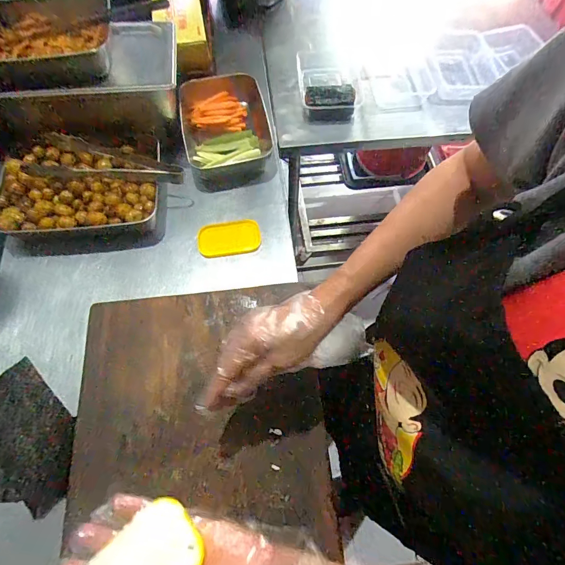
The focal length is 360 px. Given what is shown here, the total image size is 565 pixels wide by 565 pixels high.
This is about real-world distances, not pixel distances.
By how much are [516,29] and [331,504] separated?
990 mm

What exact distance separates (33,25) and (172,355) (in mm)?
577

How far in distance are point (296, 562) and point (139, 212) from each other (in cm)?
50.5

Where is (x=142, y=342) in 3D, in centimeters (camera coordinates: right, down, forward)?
(-18.7, 8.0, 47.5)

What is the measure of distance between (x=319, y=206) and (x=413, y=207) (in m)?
1.396

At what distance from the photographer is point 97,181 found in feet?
1.911

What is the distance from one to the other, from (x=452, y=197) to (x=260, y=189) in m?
0.373

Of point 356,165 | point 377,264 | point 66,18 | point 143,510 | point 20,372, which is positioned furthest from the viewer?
point 356,165

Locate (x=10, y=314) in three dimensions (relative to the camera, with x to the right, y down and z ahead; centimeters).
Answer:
(-41.5, 4.9, 54.2)

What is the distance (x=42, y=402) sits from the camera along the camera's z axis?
0.486 meters

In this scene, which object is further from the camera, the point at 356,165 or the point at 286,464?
the point at 356,165

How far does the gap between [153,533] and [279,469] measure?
0.183 metres

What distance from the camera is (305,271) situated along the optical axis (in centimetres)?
125.3

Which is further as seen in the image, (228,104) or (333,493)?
(228,104)

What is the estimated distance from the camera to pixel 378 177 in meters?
1.434

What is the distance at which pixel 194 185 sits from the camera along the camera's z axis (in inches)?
25.77

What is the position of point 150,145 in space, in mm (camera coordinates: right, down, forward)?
(-235, -243, 632)

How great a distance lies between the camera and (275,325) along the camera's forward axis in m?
0.328

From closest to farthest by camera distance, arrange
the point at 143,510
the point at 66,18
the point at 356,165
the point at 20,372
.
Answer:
the point at 143,510
the point at 20,372
the point at 66,18
the point at 356,165

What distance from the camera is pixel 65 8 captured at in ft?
1.890

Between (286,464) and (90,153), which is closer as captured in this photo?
(286,464)

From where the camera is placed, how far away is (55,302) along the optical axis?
21.77 inches

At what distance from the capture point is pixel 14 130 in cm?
57.7
